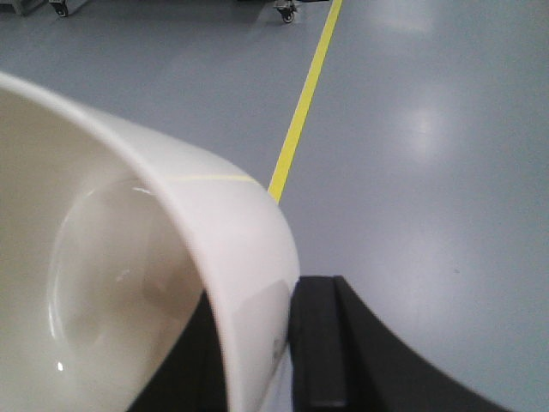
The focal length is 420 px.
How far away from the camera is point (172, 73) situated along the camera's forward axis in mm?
2091

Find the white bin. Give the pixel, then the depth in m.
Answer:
(129, 257), 0.173 m

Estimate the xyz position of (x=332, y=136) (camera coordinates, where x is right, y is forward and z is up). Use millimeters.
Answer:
(239, 1693, 221)

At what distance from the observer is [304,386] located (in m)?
0.086

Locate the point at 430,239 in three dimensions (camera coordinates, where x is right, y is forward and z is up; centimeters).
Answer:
(49.3, 132.9, -15.0)

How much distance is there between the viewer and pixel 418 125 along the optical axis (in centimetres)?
169.3

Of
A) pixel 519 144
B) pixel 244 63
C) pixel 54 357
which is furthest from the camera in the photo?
pixel 244 63

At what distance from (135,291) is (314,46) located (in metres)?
2.163

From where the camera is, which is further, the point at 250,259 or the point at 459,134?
the point at 459,134

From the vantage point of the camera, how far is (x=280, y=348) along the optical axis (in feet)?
0.353

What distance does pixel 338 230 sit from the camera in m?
1.371

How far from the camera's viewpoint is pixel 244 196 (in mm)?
125

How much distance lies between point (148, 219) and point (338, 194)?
4.376ft

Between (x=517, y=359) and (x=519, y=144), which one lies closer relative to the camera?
(x=517, y=359)

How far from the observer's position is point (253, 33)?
2313mm

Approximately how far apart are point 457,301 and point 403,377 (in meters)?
1.249

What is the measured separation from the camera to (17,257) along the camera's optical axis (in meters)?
0.163

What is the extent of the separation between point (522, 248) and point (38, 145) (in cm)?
143.1
